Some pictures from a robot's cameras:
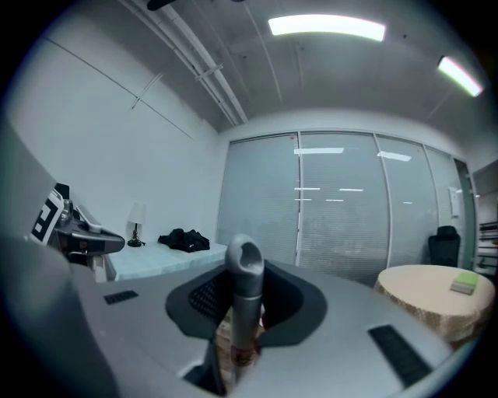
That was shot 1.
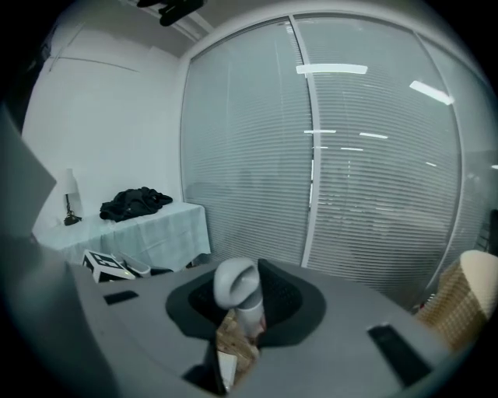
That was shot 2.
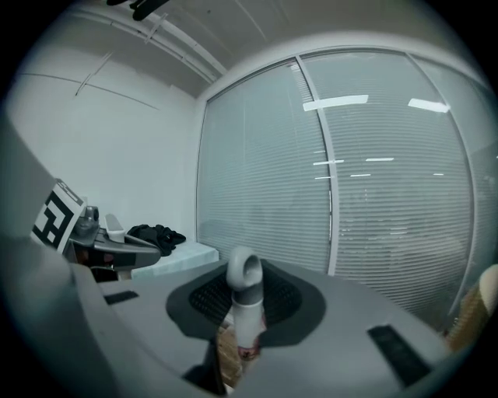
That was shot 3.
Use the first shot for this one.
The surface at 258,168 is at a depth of 1.58 m.
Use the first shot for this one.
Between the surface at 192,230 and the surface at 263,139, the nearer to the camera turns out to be the surface at 192,230.
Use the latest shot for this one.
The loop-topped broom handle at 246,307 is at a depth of 0.08 m.
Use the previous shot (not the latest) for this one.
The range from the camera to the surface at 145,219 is 0.55 m.
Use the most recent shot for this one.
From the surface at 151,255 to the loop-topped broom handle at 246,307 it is 0.14 m.
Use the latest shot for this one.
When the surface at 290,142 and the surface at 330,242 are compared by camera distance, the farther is the surface at 290,142.
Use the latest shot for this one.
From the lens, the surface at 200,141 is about 1.11 m away.
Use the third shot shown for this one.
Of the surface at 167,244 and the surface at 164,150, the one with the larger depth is the surface at 164,150.
